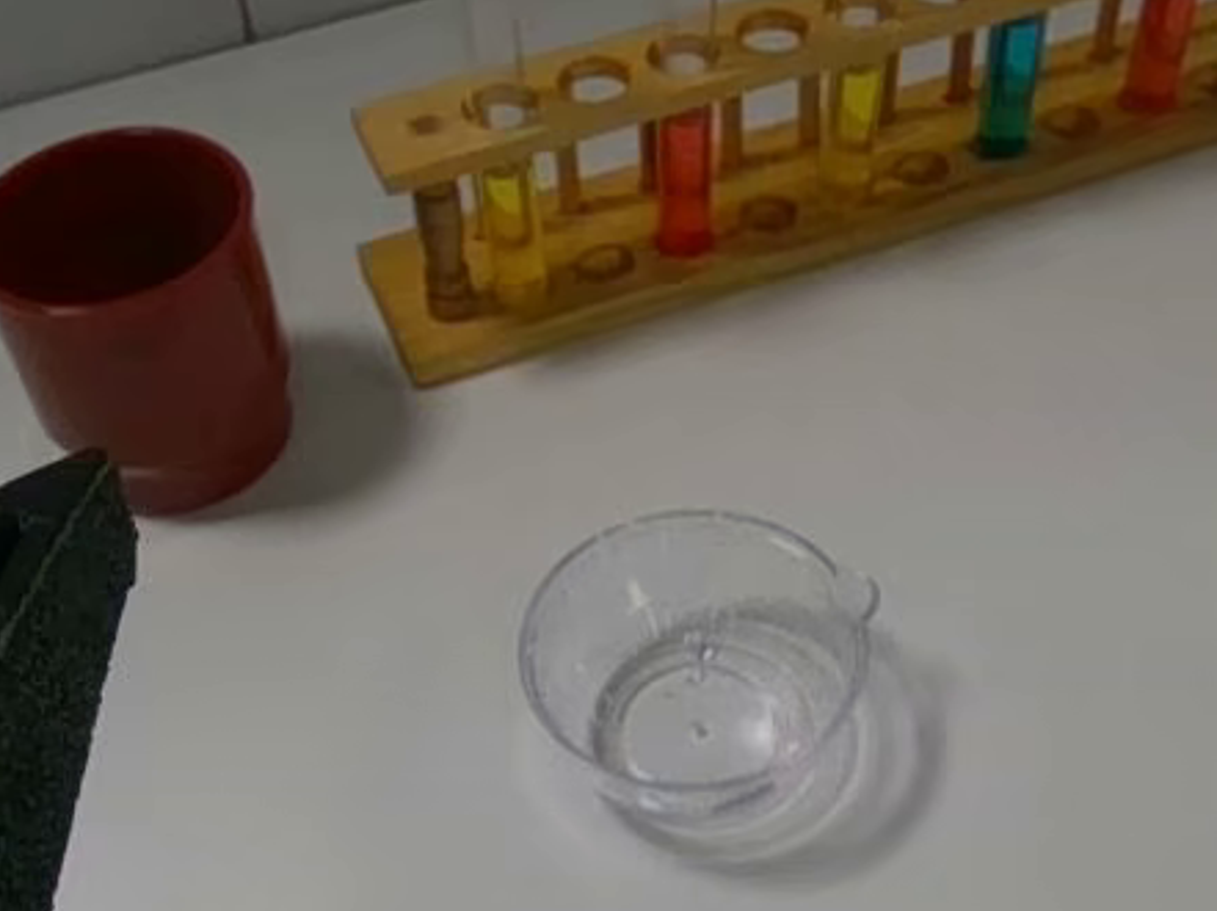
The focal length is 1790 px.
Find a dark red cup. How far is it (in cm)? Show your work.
Location: (111, 249)
Edge pixels: (67, 141), (238, 491)
Size in pixels = sqrt((238 - 67)^2 + (491 - 141)^2) = 390 px
Real size: about 11.2 cm
Distance = focal length * real size / size in pixels = 1790 * 11.2 / 390 = 51.4 cm
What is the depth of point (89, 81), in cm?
69.6
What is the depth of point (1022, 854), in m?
0.448
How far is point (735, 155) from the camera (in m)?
0.603
